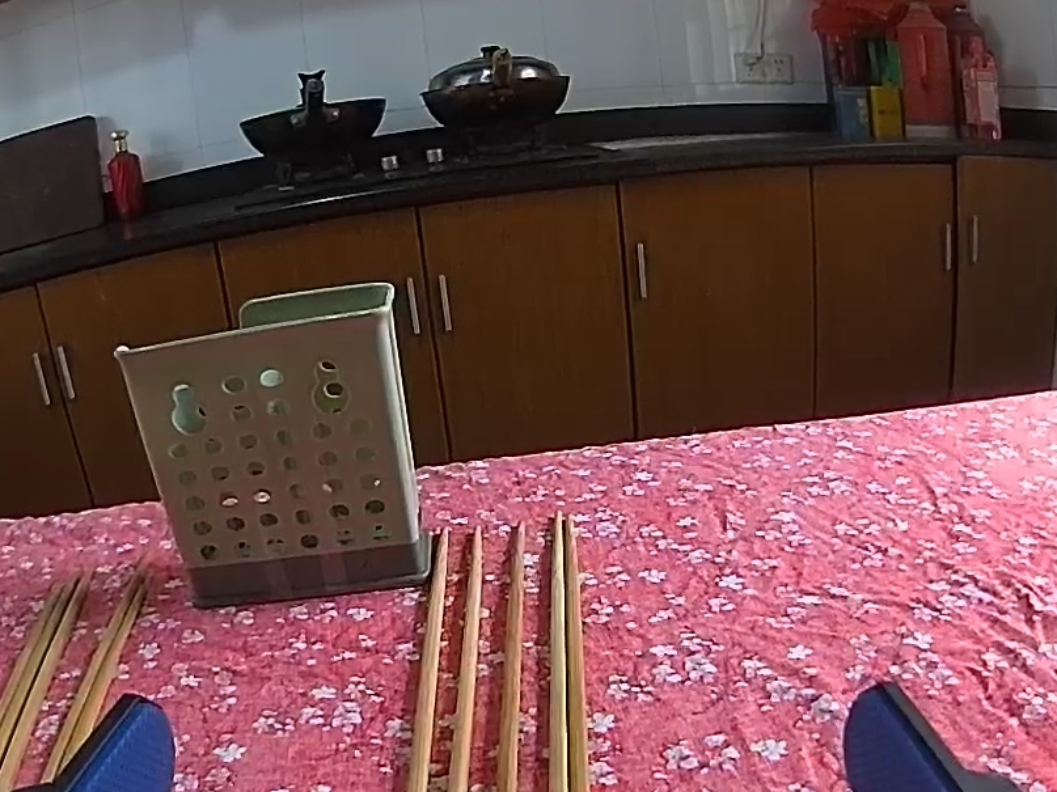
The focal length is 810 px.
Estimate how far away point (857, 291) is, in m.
1.596
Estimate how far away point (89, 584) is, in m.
0.431
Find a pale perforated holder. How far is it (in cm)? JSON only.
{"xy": [275, 427], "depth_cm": 36.7}
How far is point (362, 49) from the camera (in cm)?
178.0
